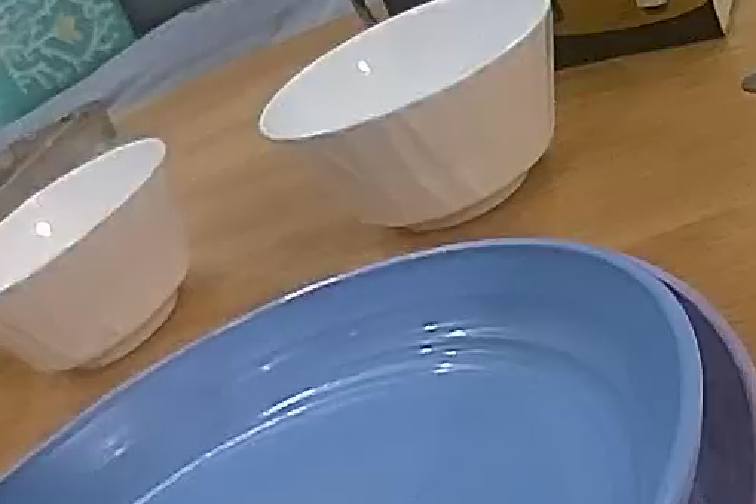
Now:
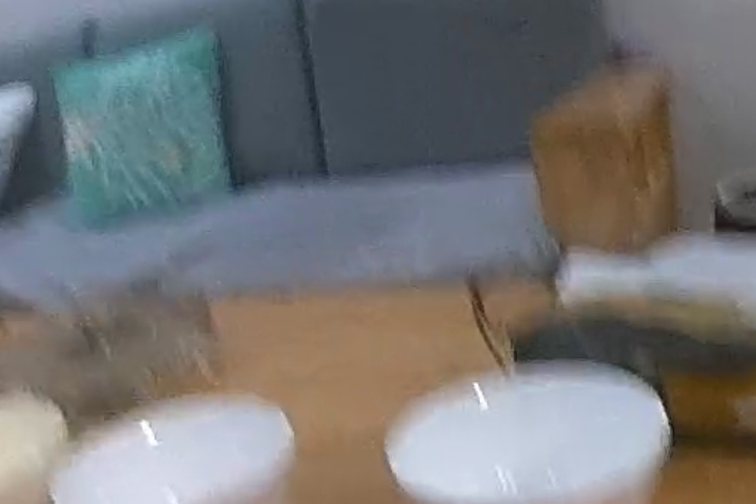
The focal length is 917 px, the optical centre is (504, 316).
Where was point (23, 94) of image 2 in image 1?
out of view
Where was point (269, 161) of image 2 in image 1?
out of view
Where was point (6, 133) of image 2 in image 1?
out of view
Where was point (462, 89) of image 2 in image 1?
out of view
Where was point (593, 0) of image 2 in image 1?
out of view
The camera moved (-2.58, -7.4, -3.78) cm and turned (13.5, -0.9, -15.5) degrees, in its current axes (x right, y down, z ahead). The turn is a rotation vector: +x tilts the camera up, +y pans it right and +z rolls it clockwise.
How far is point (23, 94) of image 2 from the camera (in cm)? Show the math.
Match in image 1: out of view, so can't triangulate
Depth ≈ 202.1 cm
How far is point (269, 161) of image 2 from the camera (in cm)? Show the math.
Match in image 1: out of view, so can't triangulate
Depth ≈ 192.6 cm
